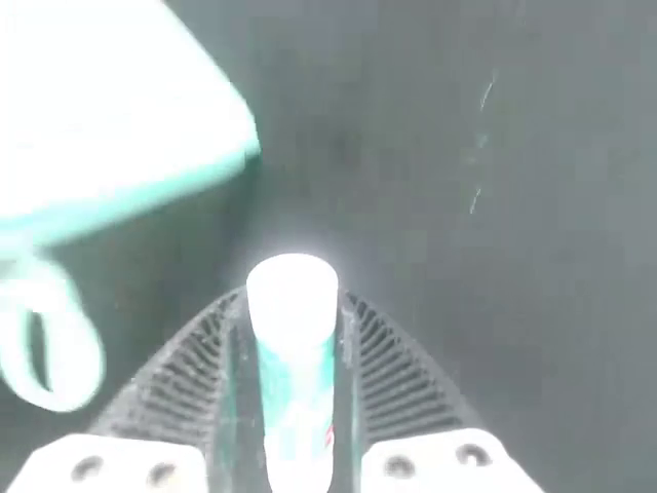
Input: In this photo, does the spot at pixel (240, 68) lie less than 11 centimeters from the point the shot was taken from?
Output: No.
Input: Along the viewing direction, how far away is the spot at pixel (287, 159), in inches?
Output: 10.2 inches.
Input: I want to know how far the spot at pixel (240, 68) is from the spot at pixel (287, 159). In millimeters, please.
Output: 56 millimeters.
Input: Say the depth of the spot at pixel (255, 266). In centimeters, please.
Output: 25.0 centimeters.
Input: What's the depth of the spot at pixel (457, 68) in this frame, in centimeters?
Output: 28.1 centimeters.
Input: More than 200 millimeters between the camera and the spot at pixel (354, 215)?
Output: Yes.
